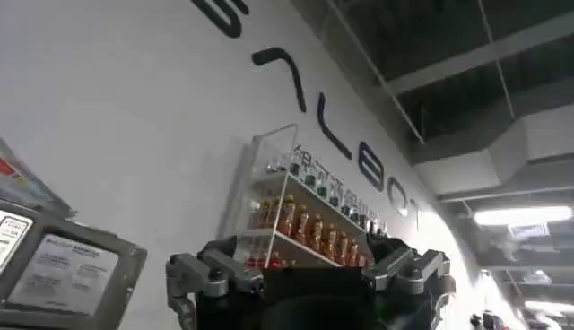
Operator: Please determine how far apart pixel (65, 67) and pixel (370, 35) are. In mm, please.
Robot: 1168
Operator: Estimate the camera's range to pixel (370, 35). In mm, please.
Robot: 1265
Operator: camera distance: pixel (521, 30) less than pixel (197, 121)? (yes/no)
Robot: no
Operator: I want to know how far pixel (65, 67) is from the camera. In mm, please.
Robot: 401
